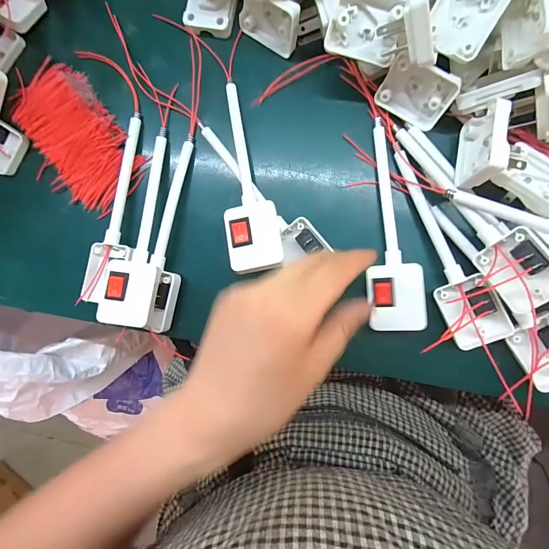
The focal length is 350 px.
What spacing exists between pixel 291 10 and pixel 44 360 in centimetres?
46.9

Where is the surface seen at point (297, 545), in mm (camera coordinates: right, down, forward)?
(10, 114, 147)

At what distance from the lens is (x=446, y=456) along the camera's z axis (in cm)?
32.2

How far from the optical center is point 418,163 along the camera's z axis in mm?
257

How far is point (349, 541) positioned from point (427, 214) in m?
0.208

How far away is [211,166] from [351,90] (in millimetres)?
127

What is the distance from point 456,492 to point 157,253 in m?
0.321

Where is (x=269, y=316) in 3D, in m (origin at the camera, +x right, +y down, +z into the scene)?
(-0.002, 0.020, 0.165)

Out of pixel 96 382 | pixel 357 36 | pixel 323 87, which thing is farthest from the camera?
pixel 96 382

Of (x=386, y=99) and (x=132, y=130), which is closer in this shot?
(x=386, y=99)

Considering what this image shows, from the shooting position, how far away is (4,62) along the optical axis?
293 millimetres

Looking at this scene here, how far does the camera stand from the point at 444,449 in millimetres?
327

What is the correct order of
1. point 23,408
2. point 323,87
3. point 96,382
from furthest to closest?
point 96,382
point 23,408
point 323,87

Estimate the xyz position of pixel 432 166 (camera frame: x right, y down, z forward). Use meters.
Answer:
(0.115, -0.079, 0.253)

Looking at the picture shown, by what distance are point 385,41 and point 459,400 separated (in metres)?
0.336

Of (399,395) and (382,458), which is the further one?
(399,395)

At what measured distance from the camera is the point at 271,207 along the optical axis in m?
0.248

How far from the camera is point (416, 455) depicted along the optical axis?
0.298 metres

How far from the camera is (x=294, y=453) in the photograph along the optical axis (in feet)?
0.954

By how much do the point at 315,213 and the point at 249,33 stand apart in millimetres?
154

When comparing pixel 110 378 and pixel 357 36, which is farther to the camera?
pixel 110 378

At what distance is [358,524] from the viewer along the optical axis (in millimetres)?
159

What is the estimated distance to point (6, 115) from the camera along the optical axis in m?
0.291
